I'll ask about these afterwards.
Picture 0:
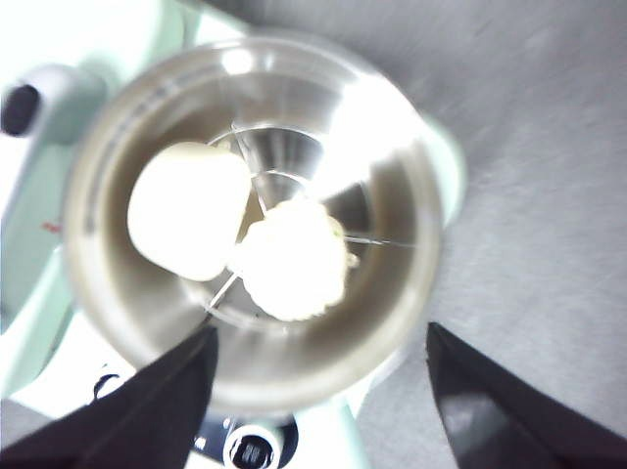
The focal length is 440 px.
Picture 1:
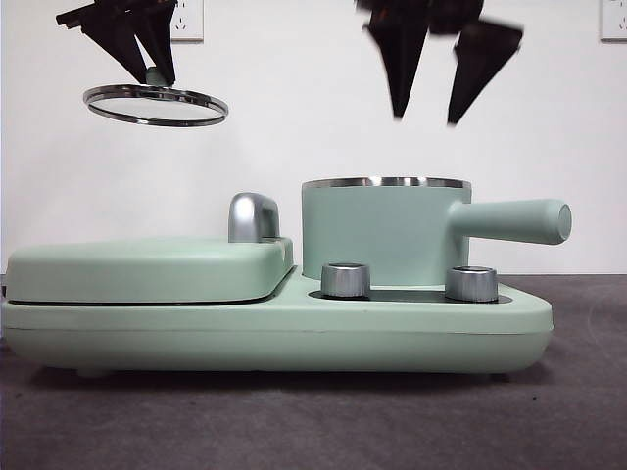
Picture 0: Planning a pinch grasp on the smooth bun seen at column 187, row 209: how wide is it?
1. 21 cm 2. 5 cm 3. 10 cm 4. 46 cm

2

